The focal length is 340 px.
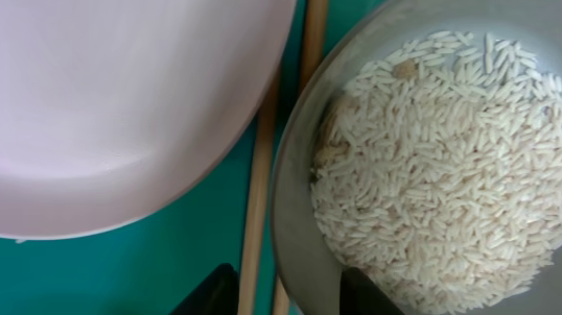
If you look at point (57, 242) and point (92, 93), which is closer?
point (92, 93)

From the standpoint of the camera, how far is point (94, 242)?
0.484ft

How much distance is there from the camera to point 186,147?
0.407 feet

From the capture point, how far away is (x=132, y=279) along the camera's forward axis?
0.15 meters

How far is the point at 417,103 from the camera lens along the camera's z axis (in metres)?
0.11

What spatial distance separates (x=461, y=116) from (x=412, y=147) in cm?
1.9

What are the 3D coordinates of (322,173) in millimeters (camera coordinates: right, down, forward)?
(14, 6, 115)

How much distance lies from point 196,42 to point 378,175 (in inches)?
3.00

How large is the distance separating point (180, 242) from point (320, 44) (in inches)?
3.84

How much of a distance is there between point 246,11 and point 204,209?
77 millimetres

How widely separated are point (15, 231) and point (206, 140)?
0.08 metres

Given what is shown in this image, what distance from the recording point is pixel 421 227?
0.12m

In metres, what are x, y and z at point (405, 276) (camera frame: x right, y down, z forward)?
(0.045, 0.043, 0.121)

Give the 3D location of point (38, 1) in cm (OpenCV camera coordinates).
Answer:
(-8.1, -5.2, 11.5)

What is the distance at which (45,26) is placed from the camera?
0.385ft

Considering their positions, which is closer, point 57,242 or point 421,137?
point 421,137

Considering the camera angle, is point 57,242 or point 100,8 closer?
point 100,8

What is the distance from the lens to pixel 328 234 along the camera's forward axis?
0.12 m

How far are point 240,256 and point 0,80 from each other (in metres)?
0.11

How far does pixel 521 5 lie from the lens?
0.313ft

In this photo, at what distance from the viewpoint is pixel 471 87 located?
107 millimetres
